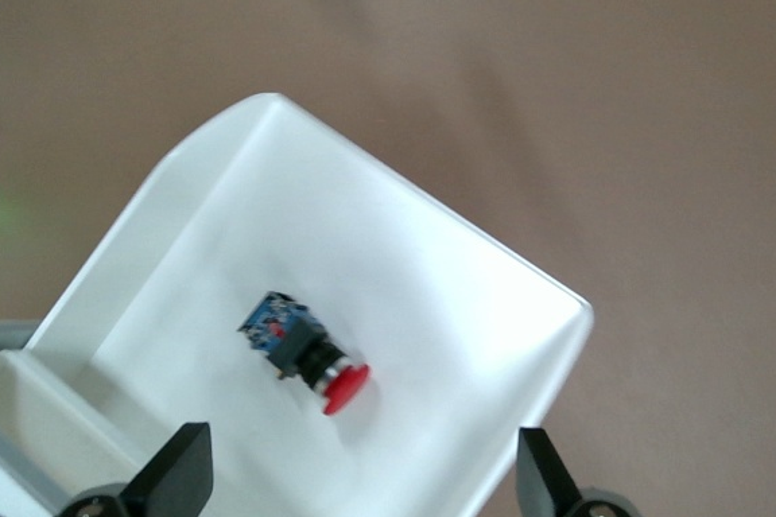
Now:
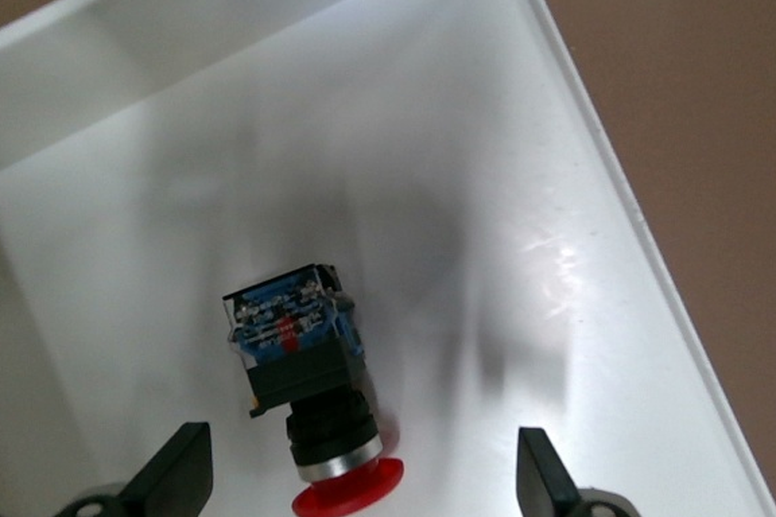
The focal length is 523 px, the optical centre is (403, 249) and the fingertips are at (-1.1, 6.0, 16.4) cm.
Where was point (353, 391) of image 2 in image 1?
[324, 342]
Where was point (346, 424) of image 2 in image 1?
[326, 353]
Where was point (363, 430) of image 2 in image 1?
[335, 352]
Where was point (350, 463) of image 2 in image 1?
[336, 369]
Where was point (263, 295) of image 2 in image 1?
[257, 319]
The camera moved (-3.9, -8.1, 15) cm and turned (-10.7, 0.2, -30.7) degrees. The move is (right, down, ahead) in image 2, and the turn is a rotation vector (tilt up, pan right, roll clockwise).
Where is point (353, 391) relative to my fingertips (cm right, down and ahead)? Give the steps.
Match in image 1: (324, 342)
Lens distortion: small
With the camera's turn undone = (324, 342) rotated by (10.7, -0.2, 30.7) degrees = (312, 195)
Parallax in y = 195 - 391 = -196 px
Pixels from centre = 195 - 249 = -54 px
Depth = (focal length · move down - pixels from centre · move ahead) / parallax = (523 · (-8.1) - (-54) · 15) / (-196) = (-4236.3 - (-810)) / (-196) = -3426.3 / (-196) = 17.5 cm
Right of the camera = (x - centre x) · depth / focal length = (353 - 403) · 17.5 / 523 = -1.7 cm
Down from the camera = (y - centre y) · depth / focal length = (391 - 249) · 17.5 / 523 = 4.8 cm
From the fingertips = (right, down, depth) - fingertips = (-1.7, 4.8, 17.5) - (-1.1, 6.0, 16.4) = (-0.6, -1.2, 1.1) cm
Between the fingers? maybe
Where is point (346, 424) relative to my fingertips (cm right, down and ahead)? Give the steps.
Match in image 1: (326, 353)
Lens distortion: small
With the camera's turn undone = (326, 353) rotated by (10.7, -0.2, 30.7) degrees = (309, 205)
Parallax in y = 205 - 424 = -219 px
Pixels from centre = 205 - 249 = -44 px
Depth = (focal length · move down - pixels from centre · move ahead) / parallax = (523 · (-8.1) - (-44) · 15) / (-219) = (-4236.3 - (-660)) / (-219) = -3576.3 / (-219) = 16.3 cm
Right of the camera = (x - centre x) · depth / focal length = (346 - 403) · 16.3 / 523 = -1.8 cm
Down from the camera = (y - centre y) · depth / focal length = (424 - 249) · 16.3 / 523 = 5.5 cm
From the fingertips = (right, down, depth) - fingertips = (-1.8, 5.5, 16.3) - (-1.1, 6.0, 16.4) = (-0.7, -0.5, -0.1) cm
Between the fingers? yes
